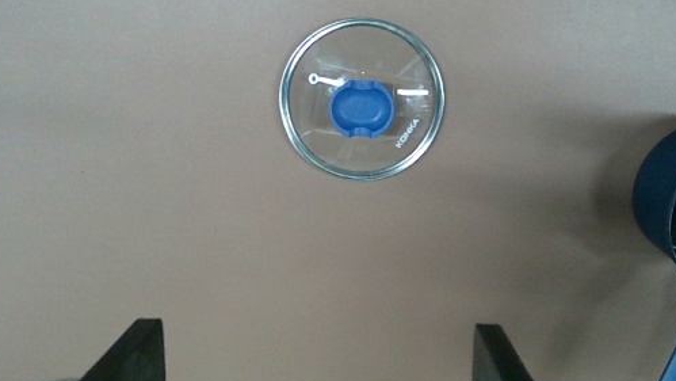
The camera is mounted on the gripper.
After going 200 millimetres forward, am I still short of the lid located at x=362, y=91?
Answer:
yes
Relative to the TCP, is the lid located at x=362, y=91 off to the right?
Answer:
yes
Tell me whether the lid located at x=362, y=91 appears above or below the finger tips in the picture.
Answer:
above
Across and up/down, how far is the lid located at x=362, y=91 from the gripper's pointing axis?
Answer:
right 19 millimetres and up 93 millimetres
